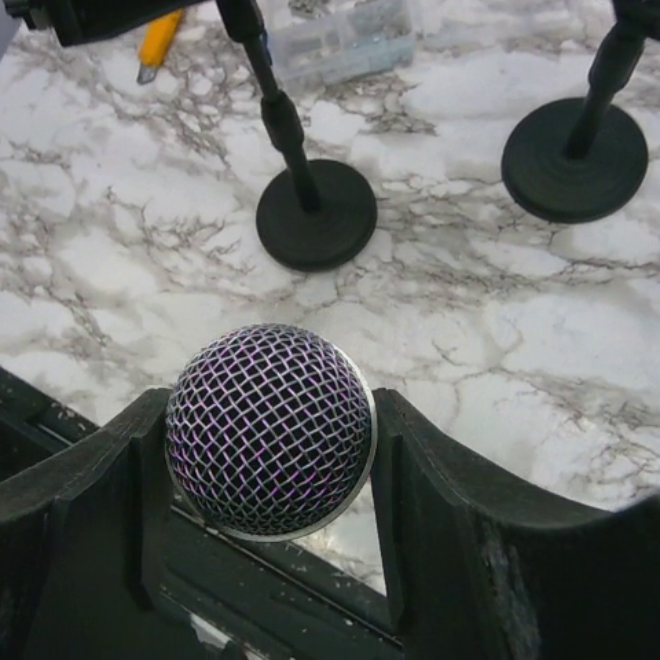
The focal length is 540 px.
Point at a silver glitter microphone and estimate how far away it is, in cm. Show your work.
Location: (271, 415)
Endpoints: (271, 325), (271, 539)
Span in the image = 539 − 325 = 214 px
True span ≈ 4.9 cm
Depth = focal length × true span ÷ span in the image = 540 × 4.9 ÷ 214 = 12.4 cm
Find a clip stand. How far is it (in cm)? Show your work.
Location: (576, 154)
Endpoints: (563, 100), (643, 178)
Span in the image = √((643 − 563)² + (178 − 100)²) = 112 px
True span ≈ 9.3 cm
Depth = focal length × true span ÷ span in the image = 540 × 9.3 ÷ 112 = 44.8 cm
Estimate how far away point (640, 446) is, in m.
0.391
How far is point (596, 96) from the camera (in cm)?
35.6
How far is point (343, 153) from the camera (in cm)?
50.9
